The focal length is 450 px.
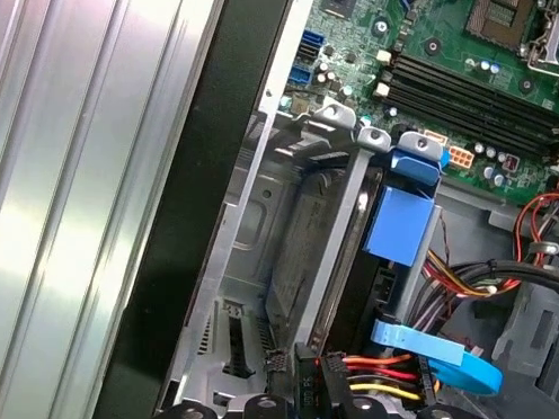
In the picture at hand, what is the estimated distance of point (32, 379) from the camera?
0.32m

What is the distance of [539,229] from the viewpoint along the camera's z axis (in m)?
0.32

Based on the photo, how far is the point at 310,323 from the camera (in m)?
0.17

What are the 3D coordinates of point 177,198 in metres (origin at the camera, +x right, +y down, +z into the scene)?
(-0.033, -0.003, 0.144)

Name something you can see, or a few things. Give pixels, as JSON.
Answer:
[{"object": "disk", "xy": [299, 240]}, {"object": "blue data cable", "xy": [444, 358]}]

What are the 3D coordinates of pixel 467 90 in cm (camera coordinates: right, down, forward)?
(13.2, -8.4, 31.4)

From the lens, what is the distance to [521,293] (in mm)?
291

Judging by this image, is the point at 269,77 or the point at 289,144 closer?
the point at 269,77

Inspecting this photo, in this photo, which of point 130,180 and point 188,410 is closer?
point 188,410

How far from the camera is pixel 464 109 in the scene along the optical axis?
1.032 feet

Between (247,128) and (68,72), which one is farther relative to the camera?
(68,72)

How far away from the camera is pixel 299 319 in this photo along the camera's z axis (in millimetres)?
176

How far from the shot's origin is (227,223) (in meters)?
0.15

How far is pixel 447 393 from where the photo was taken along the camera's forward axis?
1.083 feet

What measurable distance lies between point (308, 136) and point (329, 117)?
0.144 ft

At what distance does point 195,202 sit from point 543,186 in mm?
294

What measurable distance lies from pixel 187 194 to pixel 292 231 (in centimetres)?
14.9

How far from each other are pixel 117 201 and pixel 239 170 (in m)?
0.20
